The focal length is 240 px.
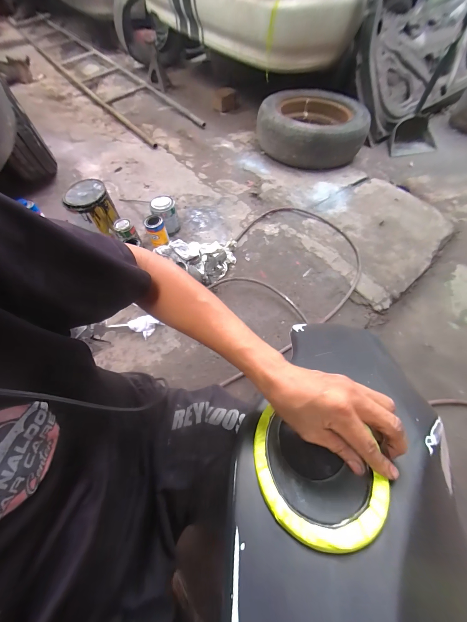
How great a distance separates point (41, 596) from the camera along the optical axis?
0.191 m

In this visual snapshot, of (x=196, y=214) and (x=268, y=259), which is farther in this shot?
(x=196, y=214)

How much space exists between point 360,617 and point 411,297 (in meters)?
0.975

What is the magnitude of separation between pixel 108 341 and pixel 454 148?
2.107m

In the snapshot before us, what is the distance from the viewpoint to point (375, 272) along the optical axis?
0.923 meters

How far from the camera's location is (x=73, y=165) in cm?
132.4

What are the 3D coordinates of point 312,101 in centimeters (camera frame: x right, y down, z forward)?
(46.3, -123.0, 142.0)

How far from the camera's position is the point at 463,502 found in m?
0.710

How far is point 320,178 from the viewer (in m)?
1.235

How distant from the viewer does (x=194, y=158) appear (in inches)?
53.12

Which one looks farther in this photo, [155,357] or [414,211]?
[414,211]

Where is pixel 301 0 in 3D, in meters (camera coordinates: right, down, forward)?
(0.304, -1.390, 1.080)

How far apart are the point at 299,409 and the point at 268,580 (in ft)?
0.483

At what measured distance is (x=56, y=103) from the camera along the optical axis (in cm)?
177.4

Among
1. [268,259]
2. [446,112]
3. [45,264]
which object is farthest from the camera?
[446,112]

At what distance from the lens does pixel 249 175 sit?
1.271 metres

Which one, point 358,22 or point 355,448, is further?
point 358,22

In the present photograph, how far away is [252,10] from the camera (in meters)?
1.294

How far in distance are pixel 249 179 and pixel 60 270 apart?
125.8 cm

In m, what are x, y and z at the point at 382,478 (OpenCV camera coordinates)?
(0.148, 0.166, 0.239)

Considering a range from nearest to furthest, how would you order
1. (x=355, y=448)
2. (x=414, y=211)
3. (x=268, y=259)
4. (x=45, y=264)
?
1. (x=45, y=264)
2. (x=355, y=448)
3. (x=268, y=259)
4. (x=414, y=211)

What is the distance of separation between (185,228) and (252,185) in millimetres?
438

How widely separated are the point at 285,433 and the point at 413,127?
188.6cm
